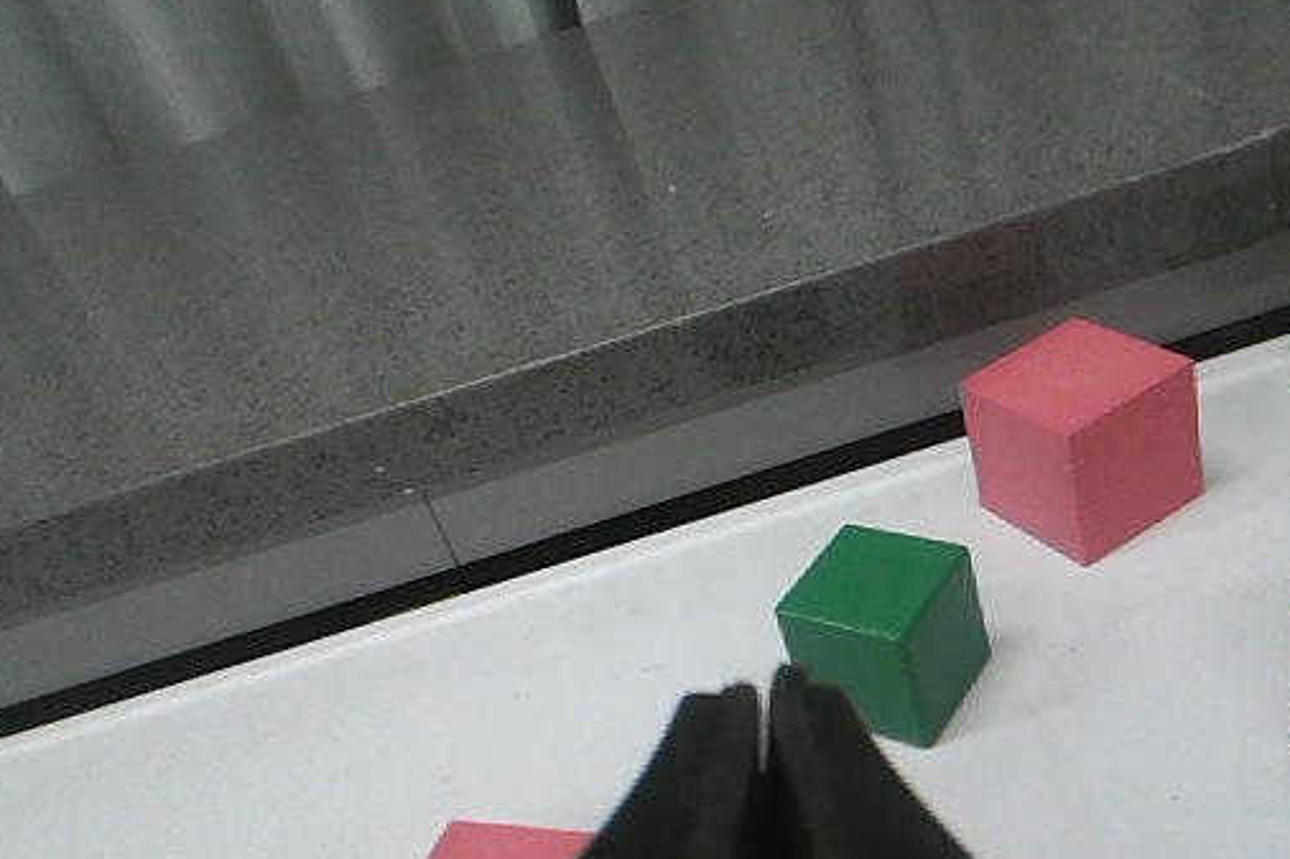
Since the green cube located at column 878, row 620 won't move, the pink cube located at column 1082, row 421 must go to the left in the image to meet it.
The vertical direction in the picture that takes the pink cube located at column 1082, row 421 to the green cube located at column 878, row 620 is down.
